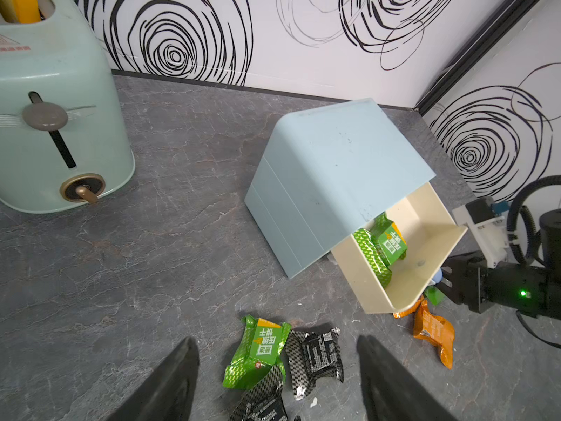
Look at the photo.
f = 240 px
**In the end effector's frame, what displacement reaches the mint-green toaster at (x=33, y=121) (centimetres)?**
17.1cm to the left; 6.7cm up; 11.1cm forward

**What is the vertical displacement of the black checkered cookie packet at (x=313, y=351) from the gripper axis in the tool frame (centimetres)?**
18.5cm down

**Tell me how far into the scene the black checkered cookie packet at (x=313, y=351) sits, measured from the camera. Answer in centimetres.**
28.9cm

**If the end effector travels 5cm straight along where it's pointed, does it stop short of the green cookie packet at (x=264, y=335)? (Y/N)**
Y

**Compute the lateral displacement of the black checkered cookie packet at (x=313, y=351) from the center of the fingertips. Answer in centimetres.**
4.4cm to the right

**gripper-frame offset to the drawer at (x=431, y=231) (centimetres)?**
21.1cm to the right; 8.1cm down; 21.6cm forward

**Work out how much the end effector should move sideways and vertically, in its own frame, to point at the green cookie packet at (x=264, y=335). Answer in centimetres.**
1.5cm to the left; 15.6cm down

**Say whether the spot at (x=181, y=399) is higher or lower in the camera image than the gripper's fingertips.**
lower

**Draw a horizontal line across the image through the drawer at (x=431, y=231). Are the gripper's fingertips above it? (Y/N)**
N

